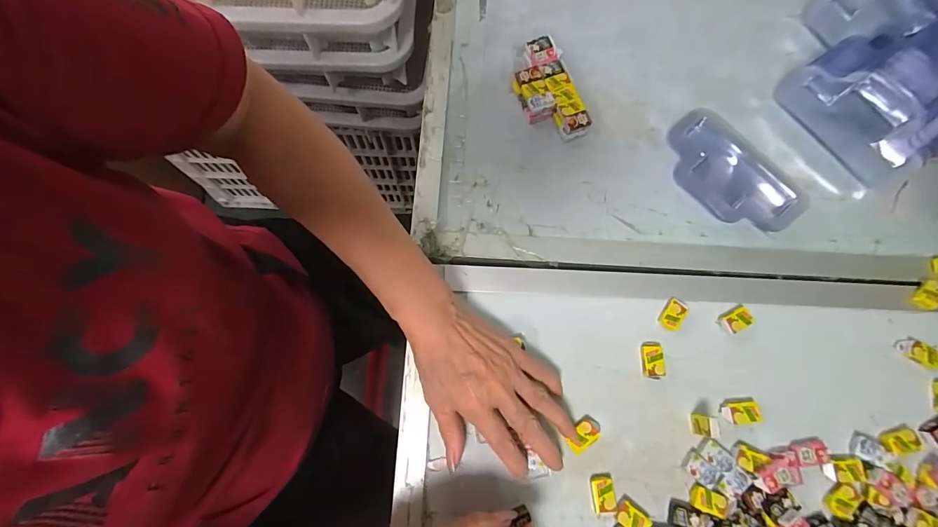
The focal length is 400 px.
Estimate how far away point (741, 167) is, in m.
0.392
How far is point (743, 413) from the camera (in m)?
0.334
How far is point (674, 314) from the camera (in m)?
0.359
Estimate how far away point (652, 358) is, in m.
0.352
